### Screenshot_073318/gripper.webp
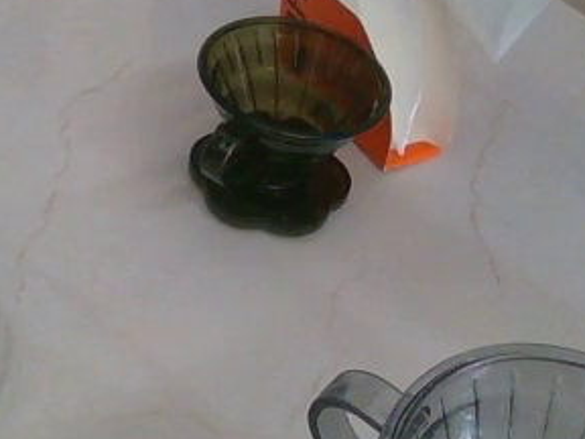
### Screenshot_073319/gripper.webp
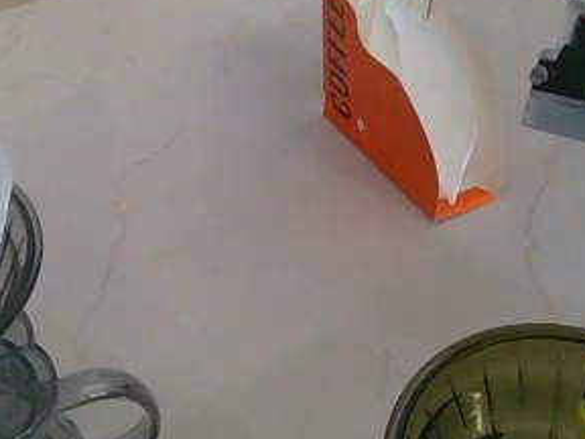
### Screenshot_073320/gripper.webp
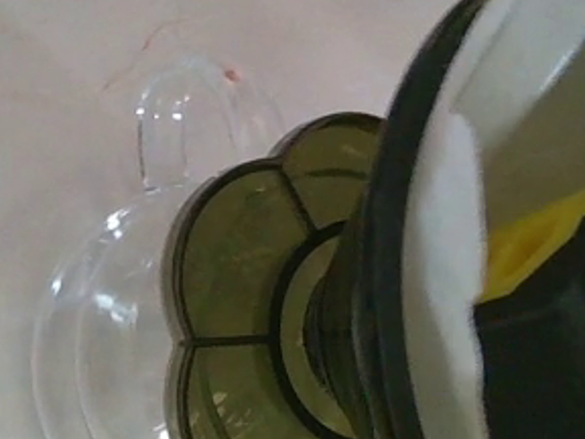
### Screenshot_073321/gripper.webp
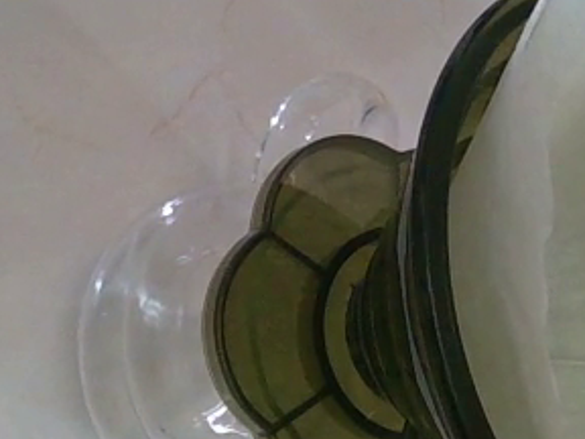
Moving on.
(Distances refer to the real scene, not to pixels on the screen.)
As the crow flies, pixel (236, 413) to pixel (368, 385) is 2.9 cm.
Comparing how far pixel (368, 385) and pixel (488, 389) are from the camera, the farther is pixel (368, 385).
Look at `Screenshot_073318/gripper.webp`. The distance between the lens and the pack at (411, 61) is 48.9 cm.
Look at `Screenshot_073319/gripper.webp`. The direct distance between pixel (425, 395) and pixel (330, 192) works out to 31.4 cm.
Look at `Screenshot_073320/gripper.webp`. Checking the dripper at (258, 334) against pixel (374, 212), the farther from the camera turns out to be the dripper at (258, 334).
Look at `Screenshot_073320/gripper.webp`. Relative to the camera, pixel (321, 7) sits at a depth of 31.8 cm.
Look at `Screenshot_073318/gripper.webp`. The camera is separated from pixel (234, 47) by 45.0 cm.
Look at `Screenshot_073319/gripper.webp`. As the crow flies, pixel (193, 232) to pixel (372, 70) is 14.8 cm.
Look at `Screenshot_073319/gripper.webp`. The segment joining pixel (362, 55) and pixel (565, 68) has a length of 28.4 cm.
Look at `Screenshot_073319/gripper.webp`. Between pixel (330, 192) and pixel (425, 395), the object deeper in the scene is pixel (330, 192).
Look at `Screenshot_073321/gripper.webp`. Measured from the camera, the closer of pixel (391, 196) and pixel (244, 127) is pixel (391, 196).
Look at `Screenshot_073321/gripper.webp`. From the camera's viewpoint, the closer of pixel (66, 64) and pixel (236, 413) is pixel (236, 413).
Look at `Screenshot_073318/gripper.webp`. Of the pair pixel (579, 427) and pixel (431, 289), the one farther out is pixel (431, 289).
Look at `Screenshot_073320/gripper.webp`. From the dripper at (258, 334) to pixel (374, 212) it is 7.2 cm.
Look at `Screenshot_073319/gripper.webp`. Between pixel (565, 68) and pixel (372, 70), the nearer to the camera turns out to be pixel (565, 68).
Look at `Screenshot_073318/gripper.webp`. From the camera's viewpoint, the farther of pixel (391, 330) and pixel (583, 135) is pixel (583, 135).
